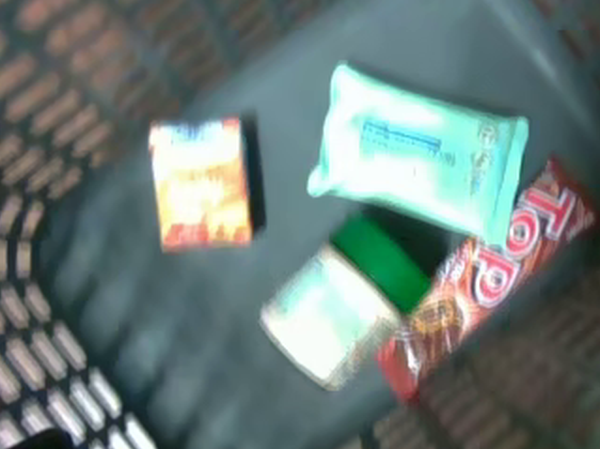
Input: If air were blown at the red snack bag at (491,277) from the photo's middle outward, which way would the red snack bag at (491,277) be pushed, right or left? Return JSON.
Output: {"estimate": "right"}
Input: If you stood in front of the camera looking at it, would the red snack bag at (491,277) be on your right? Return JSON.
Output: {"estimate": "no"}
